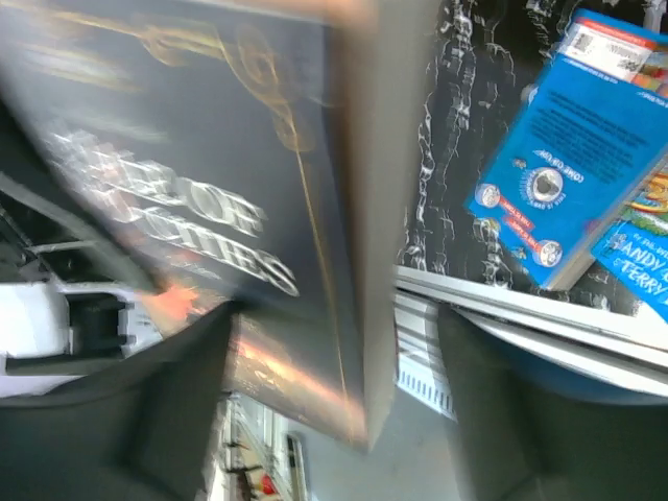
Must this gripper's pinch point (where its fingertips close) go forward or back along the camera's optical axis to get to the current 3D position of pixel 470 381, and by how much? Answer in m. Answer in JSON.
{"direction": "back", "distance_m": 0.040}

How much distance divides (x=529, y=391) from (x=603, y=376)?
1.101 ft

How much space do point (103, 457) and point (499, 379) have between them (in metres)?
0.08

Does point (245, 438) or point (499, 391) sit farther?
point (245, 438)

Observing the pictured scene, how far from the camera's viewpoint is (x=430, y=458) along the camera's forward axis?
526 millimetres

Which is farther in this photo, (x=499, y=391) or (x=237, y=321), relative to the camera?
(x=237, y=321)

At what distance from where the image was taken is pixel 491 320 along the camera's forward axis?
0.45 metres

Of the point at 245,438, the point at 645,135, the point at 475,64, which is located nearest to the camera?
the point at 645,135

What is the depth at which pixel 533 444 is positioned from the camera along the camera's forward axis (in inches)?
2.91

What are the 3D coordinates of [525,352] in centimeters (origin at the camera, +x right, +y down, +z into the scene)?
(4.3, 2.2, 9.3)

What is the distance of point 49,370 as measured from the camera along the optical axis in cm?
47.4

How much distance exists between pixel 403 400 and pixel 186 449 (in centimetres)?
51.6

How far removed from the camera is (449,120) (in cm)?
49.5

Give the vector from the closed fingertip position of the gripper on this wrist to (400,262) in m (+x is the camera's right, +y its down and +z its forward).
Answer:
(0.090, -0.009, 0.433)

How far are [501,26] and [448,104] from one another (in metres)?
0.10

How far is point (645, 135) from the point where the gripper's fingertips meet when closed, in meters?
0.29

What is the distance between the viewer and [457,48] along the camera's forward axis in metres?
0.48

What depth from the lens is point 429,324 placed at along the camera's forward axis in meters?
0.53

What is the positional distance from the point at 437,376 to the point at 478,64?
0.37 m

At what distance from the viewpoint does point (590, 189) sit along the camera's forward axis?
327 mm

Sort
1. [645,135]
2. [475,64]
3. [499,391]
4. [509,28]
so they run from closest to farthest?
[499,391]
[645,135]
[509,28]
[475,64]

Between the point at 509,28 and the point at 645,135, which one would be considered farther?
the point at 509,28

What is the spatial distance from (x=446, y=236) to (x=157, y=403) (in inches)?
17.90

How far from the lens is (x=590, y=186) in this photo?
327 millimetres

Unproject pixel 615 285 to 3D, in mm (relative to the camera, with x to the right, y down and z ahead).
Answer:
(229, 25, 334)

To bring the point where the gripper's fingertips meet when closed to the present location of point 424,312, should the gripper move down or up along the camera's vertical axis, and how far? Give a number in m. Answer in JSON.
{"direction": "down", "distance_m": 0.056}

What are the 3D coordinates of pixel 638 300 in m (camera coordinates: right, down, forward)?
(0.238, 0.036, 0.320)
